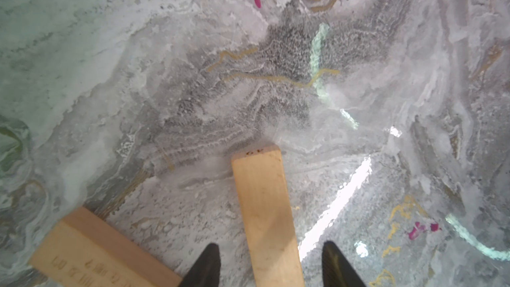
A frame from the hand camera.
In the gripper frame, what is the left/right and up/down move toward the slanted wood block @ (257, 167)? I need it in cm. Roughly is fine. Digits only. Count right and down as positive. -1, -2
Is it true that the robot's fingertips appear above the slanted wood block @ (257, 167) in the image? no
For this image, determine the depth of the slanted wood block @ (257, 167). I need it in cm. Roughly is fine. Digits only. 11
